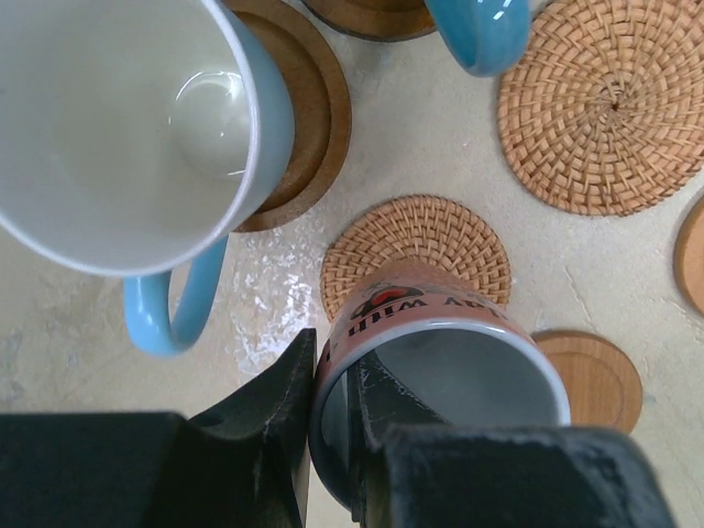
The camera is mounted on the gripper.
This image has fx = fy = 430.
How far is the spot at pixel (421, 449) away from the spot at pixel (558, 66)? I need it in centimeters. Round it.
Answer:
The direct distance between the spot at pixel (421, 449) and the spot at pixel (558, 66) works out to 21 centimeters.
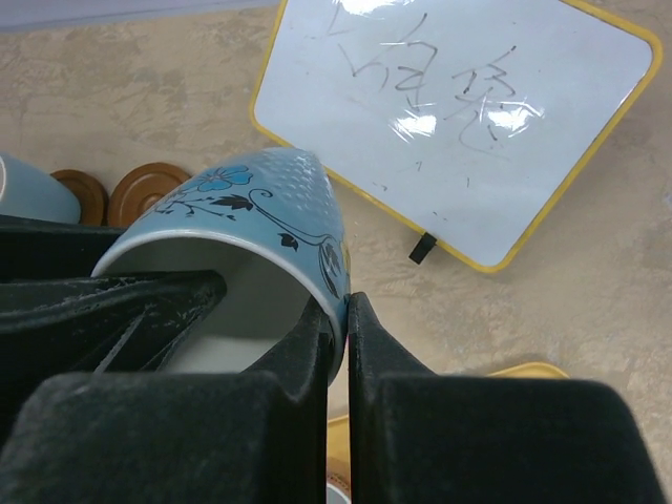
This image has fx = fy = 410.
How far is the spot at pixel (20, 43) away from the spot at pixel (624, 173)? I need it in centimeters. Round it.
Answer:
The direct distance between the spot at pixel (20, 43) and the spot at pixel (624, 173) works out to 74 centimeters.
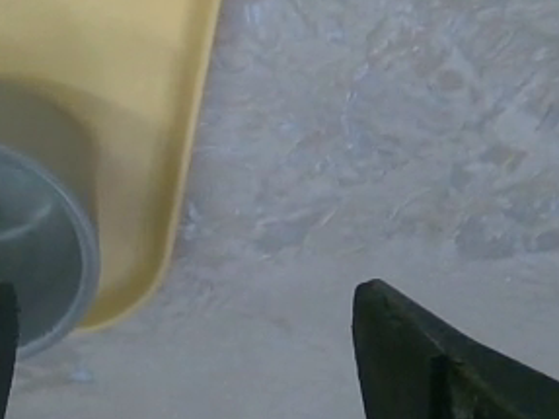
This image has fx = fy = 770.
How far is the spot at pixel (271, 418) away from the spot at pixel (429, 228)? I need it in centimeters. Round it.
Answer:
The direct distance between the spot at pixel (271, 418) and the spot at pixel (429, 228) works out to 10 centimeters.
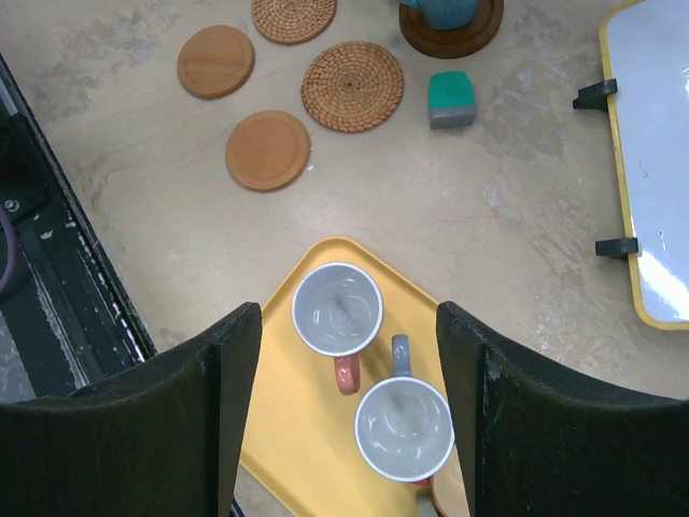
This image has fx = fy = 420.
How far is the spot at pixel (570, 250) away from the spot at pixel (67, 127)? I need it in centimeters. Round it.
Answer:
The direct distance between the spot at pixel (570, 250) and the spot at pixel (67, 127) works out to 56 centimeters.
